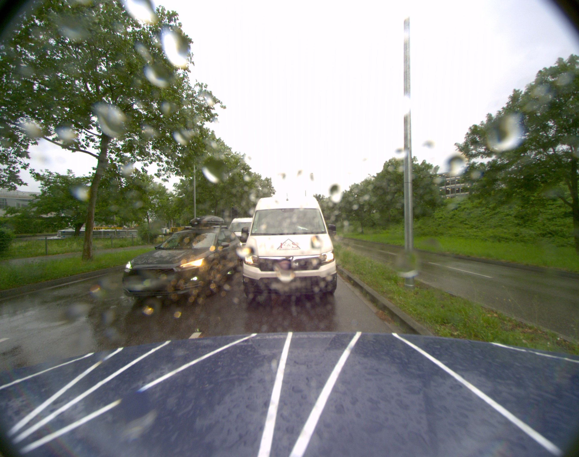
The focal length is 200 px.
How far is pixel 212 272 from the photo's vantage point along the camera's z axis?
5.13m

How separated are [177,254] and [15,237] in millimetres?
17135

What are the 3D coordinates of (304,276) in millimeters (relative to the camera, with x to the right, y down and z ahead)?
(259, 856, 3800)

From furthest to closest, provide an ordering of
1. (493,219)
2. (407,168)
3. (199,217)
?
(199,217)
(493,219)
(407,168)

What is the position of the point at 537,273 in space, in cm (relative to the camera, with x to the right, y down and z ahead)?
(956, 165, 788)

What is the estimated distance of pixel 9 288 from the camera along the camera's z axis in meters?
5.59

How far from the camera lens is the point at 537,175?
8552 mm

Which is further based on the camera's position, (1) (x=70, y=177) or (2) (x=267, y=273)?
(1) (x=70, y=177)

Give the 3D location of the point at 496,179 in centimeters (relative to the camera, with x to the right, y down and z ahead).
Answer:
(1071, -265, 1056)

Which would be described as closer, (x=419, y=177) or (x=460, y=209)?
(x=419, y=177)

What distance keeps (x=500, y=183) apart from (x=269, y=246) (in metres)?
11.3

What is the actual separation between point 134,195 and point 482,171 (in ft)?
68.7

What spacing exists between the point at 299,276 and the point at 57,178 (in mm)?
33530

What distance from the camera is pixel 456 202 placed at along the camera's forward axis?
2963 centimetres

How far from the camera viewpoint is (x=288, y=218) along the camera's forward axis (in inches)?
202

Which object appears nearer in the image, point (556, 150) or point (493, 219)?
point (556, 150)

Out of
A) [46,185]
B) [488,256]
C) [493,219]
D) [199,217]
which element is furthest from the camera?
[199,217]

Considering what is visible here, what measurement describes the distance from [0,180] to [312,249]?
13446 millimetres

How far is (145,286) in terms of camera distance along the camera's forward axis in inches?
160

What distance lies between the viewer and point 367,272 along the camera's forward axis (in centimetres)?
591

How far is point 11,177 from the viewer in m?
8.64

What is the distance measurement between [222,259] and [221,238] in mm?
900

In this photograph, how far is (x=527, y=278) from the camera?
332 inches
